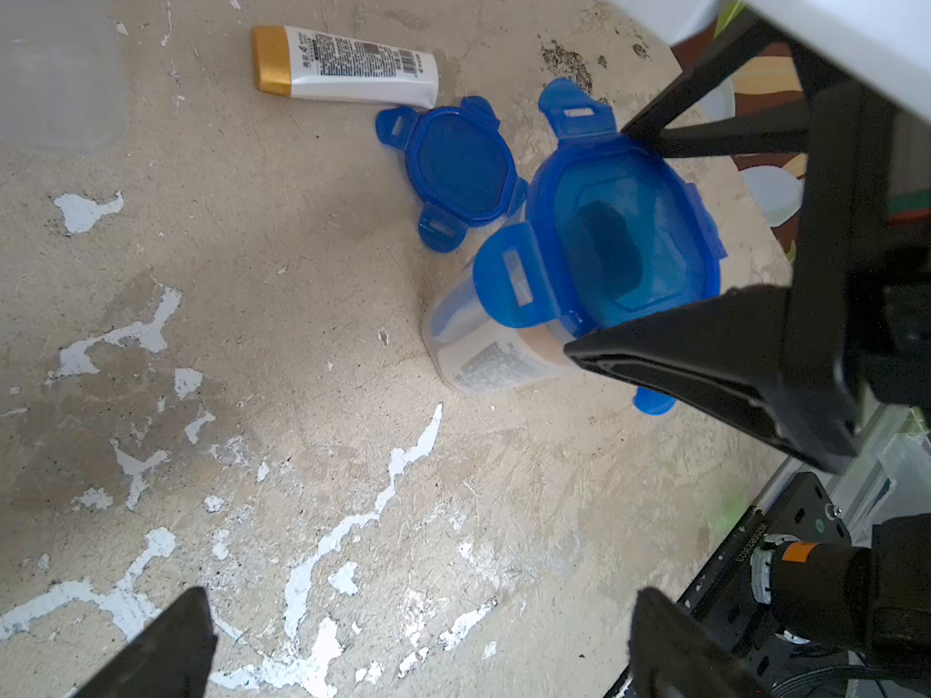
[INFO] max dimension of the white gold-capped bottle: 0.118 m
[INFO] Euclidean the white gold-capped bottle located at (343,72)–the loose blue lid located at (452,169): 0.091 m
